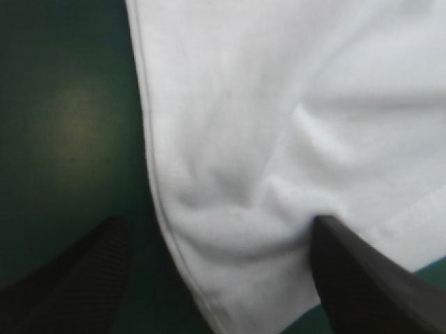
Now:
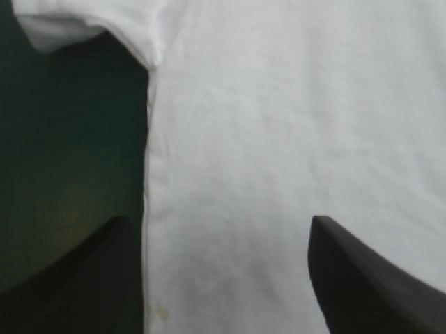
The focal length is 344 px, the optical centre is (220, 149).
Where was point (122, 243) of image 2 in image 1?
on the gripper
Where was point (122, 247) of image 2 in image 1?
on the gripper
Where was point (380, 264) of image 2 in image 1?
on the gripper
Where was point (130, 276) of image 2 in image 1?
on the gripper
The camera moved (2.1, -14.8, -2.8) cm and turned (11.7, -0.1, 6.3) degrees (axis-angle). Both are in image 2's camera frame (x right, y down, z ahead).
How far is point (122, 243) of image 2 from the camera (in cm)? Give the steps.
Same point in image 1: it moves with the camera, so can't triangulate
Depth by eye ≈ 10.7 cm
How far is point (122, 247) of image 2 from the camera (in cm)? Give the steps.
Same point in image 1: it moves with the camera, so can't triangulate
Depth by eye ≈ 10.7 cm
